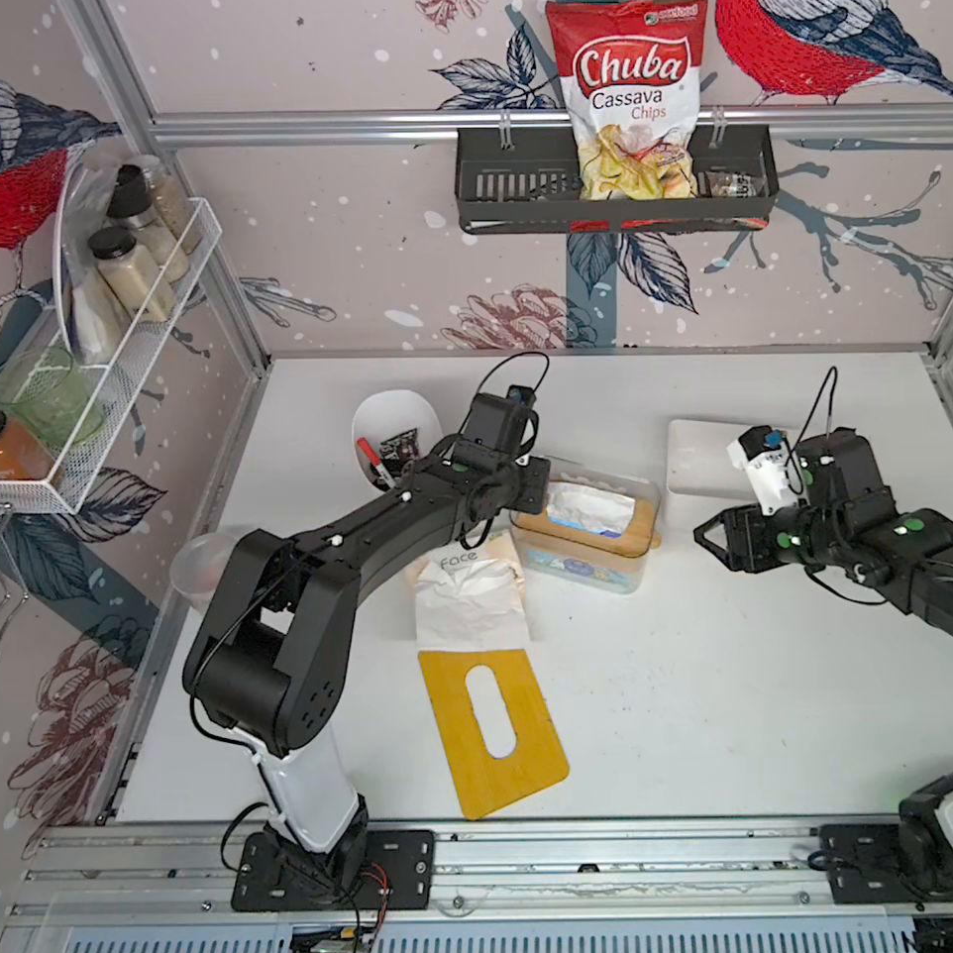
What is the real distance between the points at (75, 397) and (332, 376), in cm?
55.0
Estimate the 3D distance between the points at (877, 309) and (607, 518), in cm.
65.4
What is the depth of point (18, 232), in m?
0.764
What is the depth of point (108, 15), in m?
0.842
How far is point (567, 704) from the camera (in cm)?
86.2
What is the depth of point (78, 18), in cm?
82.4
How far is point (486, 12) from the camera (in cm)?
87.6
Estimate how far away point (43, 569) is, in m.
0.791
